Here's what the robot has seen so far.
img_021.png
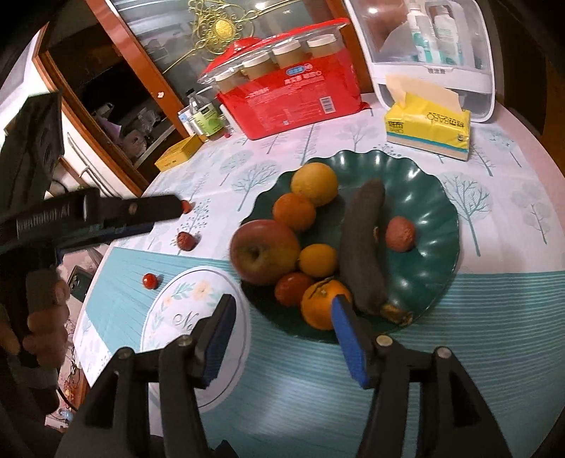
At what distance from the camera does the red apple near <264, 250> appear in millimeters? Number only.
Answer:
187
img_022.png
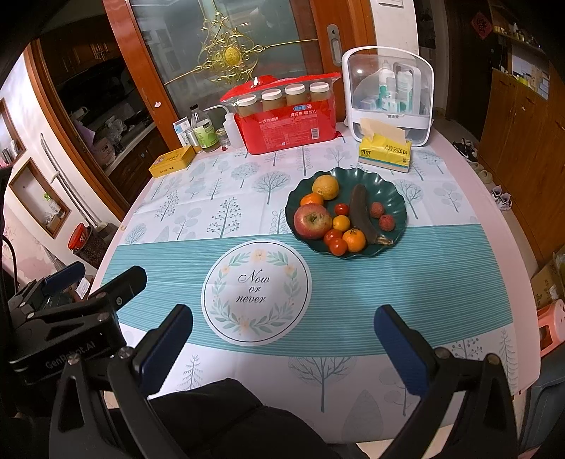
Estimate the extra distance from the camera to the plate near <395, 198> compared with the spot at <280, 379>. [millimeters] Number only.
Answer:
122
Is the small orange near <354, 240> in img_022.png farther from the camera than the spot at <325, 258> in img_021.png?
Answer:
yes
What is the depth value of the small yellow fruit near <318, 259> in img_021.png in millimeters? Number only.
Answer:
188
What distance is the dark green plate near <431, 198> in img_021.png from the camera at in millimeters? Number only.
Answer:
186
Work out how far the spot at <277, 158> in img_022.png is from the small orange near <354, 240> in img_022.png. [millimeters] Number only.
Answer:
386
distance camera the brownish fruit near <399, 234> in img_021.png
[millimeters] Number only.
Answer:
171
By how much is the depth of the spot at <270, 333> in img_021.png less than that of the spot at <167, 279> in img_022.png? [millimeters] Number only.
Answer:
223
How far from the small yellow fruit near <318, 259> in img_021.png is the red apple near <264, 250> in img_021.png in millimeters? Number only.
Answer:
49
